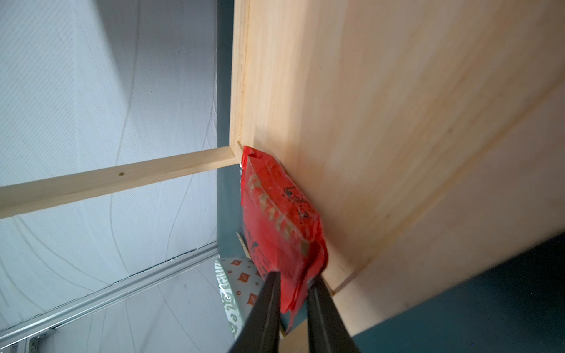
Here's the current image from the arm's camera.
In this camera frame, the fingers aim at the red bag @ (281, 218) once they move up.
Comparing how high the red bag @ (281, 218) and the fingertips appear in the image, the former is higher.
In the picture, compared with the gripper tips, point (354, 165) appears higher.
